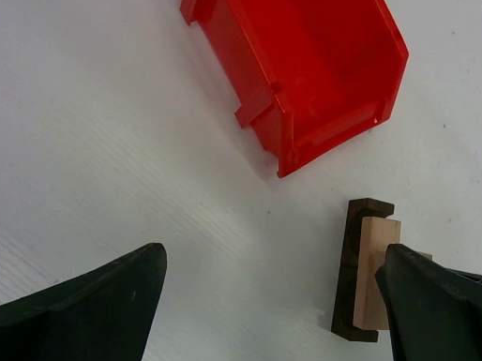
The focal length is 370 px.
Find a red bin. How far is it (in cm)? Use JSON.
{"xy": [311, 53], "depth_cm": 32.9}
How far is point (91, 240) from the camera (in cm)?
24.9
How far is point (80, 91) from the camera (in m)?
0.25
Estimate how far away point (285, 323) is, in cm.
30.4
